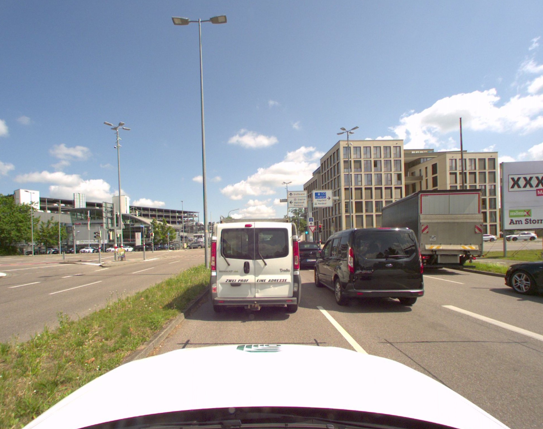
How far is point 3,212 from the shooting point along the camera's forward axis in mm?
56175

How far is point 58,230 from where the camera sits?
171ft

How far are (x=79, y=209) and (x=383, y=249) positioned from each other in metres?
83.6

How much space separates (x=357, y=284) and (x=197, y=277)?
259 inches

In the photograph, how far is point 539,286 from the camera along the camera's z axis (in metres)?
7.52

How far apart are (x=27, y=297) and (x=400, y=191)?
7833cm

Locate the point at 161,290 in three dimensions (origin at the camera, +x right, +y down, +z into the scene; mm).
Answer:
(-3207, 2175, 7486)

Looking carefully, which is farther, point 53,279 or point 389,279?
point 53,279

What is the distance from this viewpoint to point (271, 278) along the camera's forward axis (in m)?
5.27

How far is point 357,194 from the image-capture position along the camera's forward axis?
72750 millimetres

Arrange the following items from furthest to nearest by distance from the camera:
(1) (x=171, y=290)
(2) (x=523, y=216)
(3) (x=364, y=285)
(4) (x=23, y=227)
1. (4) (x=23, y=227)
2. (2) (x=523, y=216)
3. (1) (x=171, y=290)
4. (3) (x=364, y=285)

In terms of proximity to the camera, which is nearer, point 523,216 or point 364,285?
point 364,285

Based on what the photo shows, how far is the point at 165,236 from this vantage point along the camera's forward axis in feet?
177

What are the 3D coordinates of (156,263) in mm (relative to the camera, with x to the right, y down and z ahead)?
(-9455, 3944, 21389)

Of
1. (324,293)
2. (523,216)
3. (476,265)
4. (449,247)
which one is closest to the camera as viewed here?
(324,293)

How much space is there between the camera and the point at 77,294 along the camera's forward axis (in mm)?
8097

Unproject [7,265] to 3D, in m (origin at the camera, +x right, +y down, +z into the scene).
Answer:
(-31.01, 5.80, 29.48)

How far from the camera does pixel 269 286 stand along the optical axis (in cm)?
527

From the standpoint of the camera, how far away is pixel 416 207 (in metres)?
13.1

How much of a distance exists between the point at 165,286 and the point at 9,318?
367cm

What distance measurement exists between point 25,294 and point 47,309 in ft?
13.9

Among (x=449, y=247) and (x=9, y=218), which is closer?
(x=449, y=247)

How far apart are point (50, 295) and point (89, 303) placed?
10.0 ft
